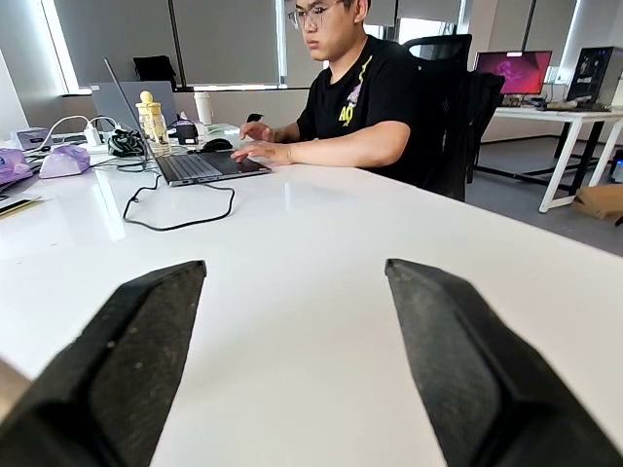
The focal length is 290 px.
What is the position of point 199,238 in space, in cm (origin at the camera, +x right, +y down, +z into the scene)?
(-13.9, -1.5, 39.2)

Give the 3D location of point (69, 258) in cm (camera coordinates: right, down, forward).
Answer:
(-27.8, 1.0, 35.2)

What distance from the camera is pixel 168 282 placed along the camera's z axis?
0.262 ft

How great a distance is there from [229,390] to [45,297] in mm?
225

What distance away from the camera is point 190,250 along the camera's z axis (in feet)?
1.197

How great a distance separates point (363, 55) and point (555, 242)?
69.8 cm

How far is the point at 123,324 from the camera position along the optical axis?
0.063 m

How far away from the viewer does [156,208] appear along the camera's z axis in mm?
498

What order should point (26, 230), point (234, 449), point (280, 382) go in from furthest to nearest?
point (26, 230)
point (280, 382)
point (234, 449)

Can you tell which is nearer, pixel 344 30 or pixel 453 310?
pixel 453 310

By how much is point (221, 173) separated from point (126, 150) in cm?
43.7

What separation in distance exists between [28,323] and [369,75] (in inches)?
33.23

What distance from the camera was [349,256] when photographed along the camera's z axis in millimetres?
346

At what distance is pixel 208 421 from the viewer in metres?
0.176

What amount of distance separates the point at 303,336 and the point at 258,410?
2.64 inches

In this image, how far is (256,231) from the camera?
16.22 inches

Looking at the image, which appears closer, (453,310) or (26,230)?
(453,310)

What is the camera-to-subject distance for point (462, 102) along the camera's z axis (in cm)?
101.0

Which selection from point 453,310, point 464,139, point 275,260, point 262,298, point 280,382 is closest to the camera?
point 453,310

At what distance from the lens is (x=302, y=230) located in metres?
0.413

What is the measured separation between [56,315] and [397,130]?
2.330 feet

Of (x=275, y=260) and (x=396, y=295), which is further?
(x=275, y=260)

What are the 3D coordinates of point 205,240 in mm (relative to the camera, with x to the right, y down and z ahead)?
(-129, -12, 389)
